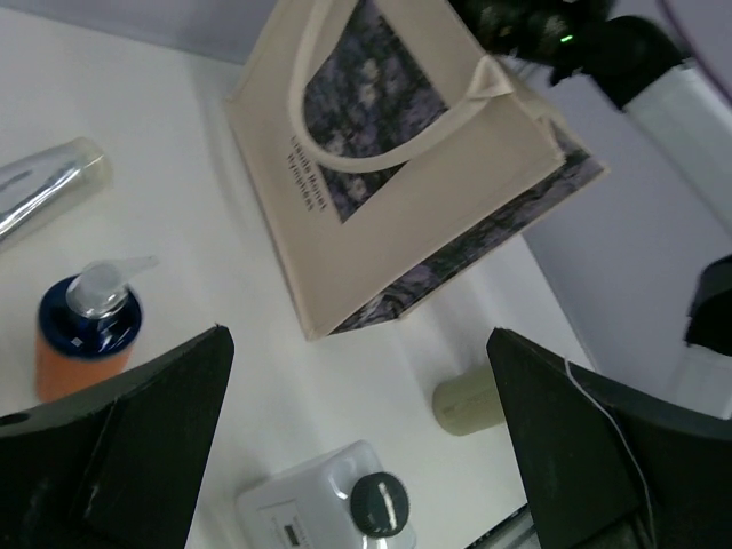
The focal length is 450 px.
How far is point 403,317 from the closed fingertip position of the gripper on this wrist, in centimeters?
44.4

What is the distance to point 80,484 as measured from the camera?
0.069 metres

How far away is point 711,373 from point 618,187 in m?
0.515

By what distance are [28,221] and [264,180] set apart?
25.5 cm

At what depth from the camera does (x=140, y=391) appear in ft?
0.289

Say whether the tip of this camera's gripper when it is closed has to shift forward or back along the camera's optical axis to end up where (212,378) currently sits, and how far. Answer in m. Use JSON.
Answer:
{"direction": "back", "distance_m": 0.022}

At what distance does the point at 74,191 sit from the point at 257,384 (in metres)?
0.246

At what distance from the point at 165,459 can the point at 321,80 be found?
459 mm

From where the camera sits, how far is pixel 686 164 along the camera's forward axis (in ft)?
1.223

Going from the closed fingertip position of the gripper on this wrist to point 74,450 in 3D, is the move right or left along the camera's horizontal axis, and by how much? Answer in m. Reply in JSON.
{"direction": "left", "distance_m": 0.043}

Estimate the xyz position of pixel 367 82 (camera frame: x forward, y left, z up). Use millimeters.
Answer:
(437, 0, 193)

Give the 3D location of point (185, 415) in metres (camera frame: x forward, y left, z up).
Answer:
(0.109, 0.045, -0.034)

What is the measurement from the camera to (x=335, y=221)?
477 mm

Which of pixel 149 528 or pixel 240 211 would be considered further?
pixel 240 211

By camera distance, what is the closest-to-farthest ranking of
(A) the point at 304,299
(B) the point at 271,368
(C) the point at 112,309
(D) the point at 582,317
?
(C) the point at 112,309, (B) the point at 271,368, (A) the point at 304,299, (D) the point at 582,317

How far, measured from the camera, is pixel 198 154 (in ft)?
1.749

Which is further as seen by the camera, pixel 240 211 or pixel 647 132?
pixel 240 211

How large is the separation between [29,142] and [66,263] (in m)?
0.137

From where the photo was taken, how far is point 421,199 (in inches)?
15.67

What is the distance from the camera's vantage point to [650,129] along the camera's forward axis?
1.232 ft

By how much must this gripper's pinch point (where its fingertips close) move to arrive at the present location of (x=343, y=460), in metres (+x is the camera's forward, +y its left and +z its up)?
(0.129, 0.013, -0.094)

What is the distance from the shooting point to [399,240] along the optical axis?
41.9cm

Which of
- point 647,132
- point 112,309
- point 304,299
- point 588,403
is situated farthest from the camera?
point 304,299

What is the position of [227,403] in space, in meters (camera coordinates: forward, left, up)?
(0.414, 0.131, -0.116)

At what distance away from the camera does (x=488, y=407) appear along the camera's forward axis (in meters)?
0.488

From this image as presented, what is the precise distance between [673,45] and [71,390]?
1.689 ft

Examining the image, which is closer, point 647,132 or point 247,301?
point 647,132
